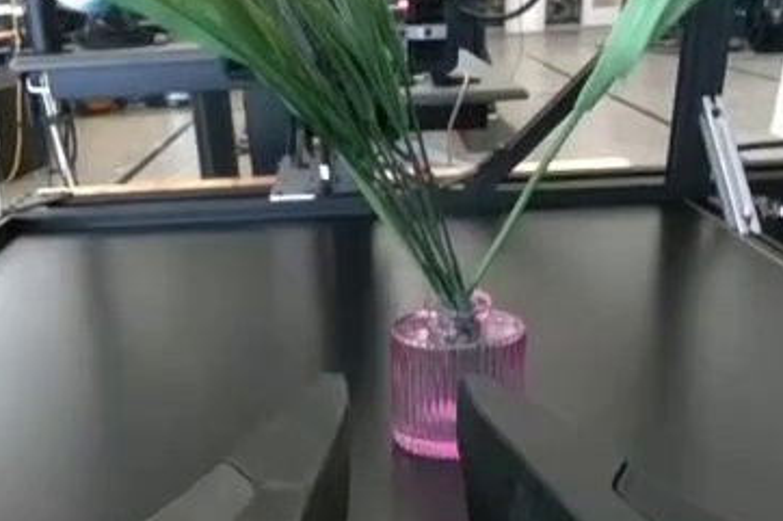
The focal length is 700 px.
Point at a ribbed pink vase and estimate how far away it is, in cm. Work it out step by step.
Pixel: (453, 346)
Endpoints: (392, 376), (524, 376)
Size in the image = 524 − 392 = 132 px
Physical size ≈ 6.8 cm
Depth = focal length × physical size ÷ size in the image = 700 × 6.8 ÷ 132 = 36.1 cm
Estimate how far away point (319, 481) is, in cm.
7.1
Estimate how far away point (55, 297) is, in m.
0.589
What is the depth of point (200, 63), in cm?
104.6
